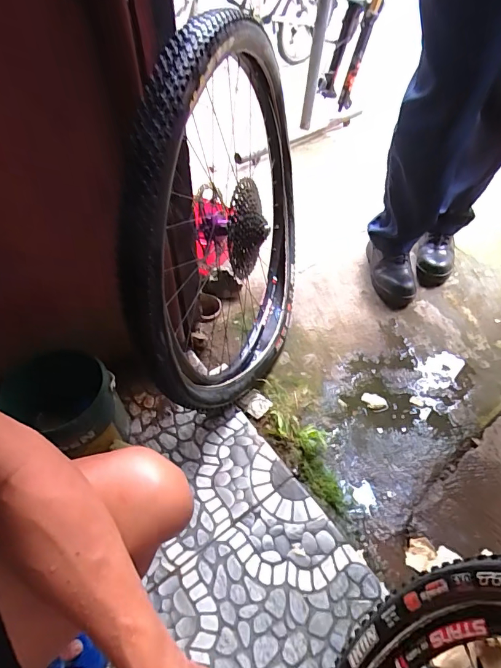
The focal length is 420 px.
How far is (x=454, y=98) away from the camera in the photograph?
31.03 inches

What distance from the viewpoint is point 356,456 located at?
85.5 cm

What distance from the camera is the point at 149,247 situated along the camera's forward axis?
52.1 centimetres

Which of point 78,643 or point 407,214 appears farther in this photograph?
point 407,214

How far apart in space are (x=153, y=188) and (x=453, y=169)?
2.400 feet

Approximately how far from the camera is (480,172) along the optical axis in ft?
3.265

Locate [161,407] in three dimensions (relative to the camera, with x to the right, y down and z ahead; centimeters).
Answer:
(-18.7, 15.3, 87.6)

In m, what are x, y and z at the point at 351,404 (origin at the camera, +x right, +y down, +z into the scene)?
(0.225, 0.158, 0.931)

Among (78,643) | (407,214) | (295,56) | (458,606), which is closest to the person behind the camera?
(458,606)

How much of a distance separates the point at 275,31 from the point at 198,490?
221.7 centimetres

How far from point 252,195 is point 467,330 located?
0.680 metres

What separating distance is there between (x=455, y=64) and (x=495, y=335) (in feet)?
2.102

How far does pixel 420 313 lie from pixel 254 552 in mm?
735

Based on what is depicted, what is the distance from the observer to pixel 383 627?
0.506 metres

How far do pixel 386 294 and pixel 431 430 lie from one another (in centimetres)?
39.5

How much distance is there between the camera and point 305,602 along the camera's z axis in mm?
668

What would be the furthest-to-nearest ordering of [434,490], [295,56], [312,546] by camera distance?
[295,56]
[434,490]
[312,546]

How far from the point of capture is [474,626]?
0.428 m

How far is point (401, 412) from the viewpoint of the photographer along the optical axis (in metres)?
0.915

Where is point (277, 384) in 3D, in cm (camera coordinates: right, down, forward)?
(6.2, 11.6, 95.8)

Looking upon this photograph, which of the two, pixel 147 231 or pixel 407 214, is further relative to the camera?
pixel 407 214

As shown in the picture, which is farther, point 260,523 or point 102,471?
point 260,523

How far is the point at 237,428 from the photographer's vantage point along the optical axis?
849 millimetres
